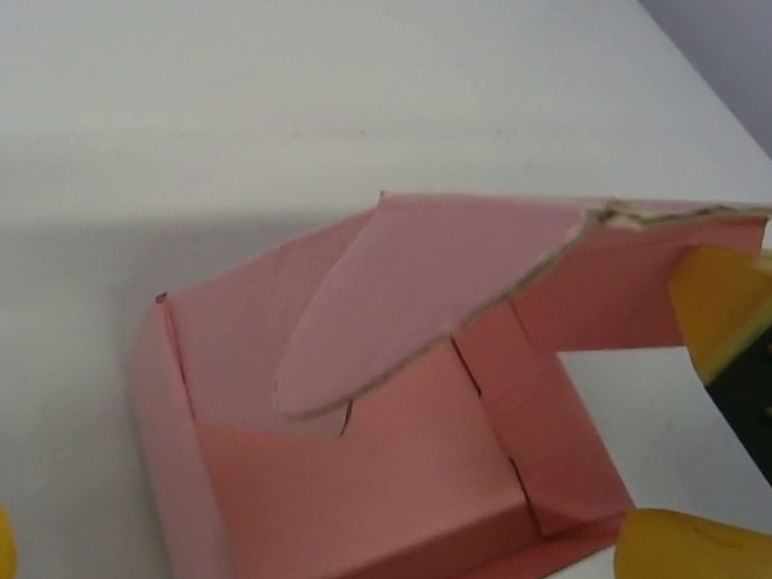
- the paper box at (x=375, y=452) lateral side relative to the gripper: right
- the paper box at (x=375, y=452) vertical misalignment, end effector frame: 7.4 cm down
